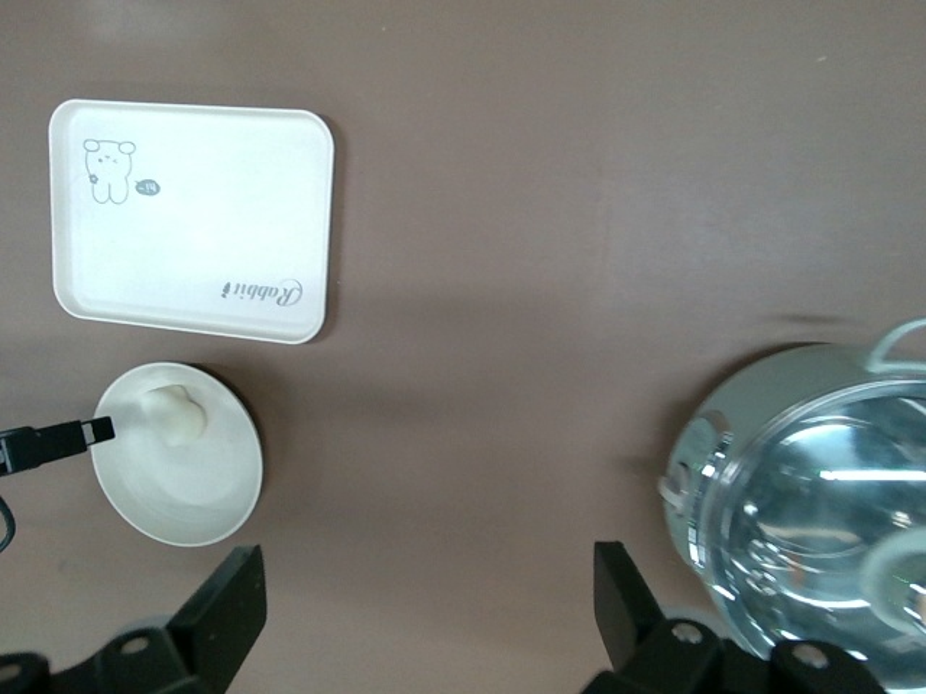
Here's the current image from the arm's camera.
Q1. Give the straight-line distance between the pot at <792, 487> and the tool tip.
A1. 40cm.

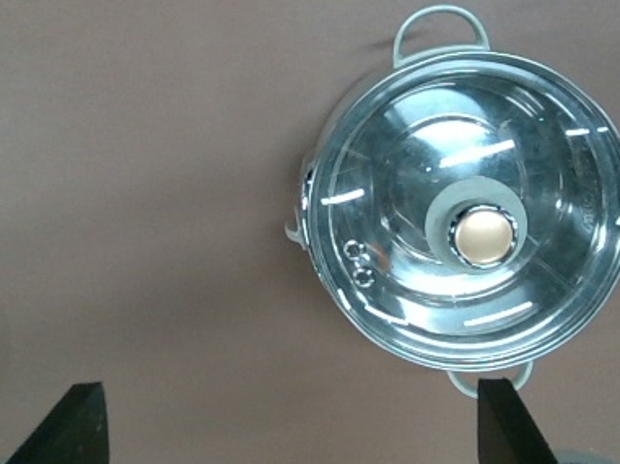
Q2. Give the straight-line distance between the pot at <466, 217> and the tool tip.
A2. 27cm.

